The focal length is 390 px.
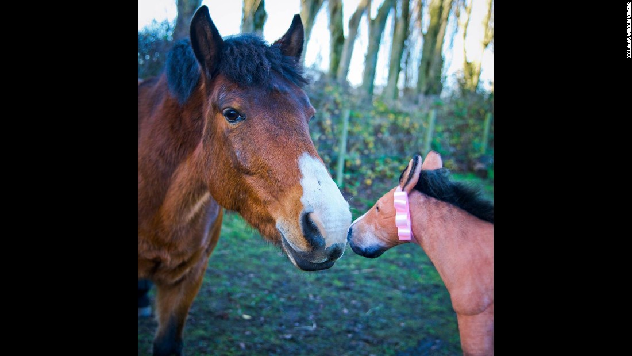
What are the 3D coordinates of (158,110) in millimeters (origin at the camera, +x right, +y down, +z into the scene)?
(-1034, -444, 2525)

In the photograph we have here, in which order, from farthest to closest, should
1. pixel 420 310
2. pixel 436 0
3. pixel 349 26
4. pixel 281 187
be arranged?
pixel 349 26
pixel 436 0
pixel 420 310
pixel 281 187

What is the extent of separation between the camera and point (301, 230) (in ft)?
5.18

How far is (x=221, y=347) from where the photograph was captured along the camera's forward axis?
3.38 metres

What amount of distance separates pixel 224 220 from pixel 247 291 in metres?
1.99

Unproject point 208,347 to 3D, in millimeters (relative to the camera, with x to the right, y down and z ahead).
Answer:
(-945, 1490, 3398)

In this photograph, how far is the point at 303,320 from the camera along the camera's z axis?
3.92m

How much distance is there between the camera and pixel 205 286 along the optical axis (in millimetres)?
4527

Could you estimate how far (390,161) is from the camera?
809 centimetres

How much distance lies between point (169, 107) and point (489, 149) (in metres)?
9.33

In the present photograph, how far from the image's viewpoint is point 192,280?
2844mm

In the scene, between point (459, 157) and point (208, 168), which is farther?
point (459, 157)

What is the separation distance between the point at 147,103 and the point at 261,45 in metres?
1.14

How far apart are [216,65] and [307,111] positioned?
54cm

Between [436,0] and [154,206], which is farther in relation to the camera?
[436,0]

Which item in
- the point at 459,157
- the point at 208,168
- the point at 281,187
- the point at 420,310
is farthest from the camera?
the point at 459,157

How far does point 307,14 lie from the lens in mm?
4992

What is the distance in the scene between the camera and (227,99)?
1896 millimetres

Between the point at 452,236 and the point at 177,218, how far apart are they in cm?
163

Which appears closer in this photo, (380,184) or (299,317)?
(299,317)

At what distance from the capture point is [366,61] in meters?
9.02

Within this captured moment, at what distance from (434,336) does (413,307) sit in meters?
0.59

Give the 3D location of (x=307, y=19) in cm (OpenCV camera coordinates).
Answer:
(-11, -204, 496)
